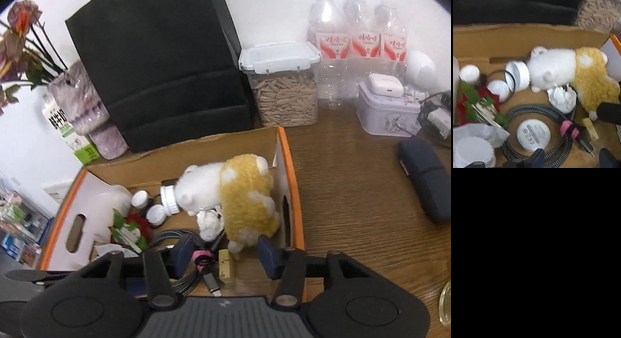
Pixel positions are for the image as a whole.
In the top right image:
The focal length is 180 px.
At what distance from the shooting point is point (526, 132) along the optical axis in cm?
20.6

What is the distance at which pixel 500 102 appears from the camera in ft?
0.753

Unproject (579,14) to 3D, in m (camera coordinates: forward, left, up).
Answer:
(0.337, -0.081, 0.142)

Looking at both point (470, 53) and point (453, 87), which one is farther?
point (470, 53)

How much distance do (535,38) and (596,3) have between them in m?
0.156

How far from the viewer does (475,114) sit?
0.178m

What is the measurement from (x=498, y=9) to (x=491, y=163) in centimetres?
25.7

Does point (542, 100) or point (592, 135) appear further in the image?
point (542, 100)

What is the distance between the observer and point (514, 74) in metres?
0.238

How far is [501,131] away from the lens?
17.6cm

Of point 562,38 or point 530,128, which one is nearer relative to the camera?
point 530,128

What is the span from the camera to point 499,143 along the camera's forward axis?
0.594 ft

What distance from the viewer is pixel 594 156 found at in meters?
0.208

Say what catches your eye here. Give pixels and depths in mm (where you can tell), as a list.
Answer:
- braided cable [535,116]
- cardboard box [506,32]: 240 mm

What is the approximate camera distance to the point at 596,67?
0.764ft

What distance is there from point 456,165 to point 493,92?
0.364 feet

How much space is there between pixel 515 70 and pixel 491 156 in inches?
4.56

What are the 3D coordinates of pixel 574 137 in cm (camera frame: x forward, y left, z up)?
(20.2, -4.3, -6.3)
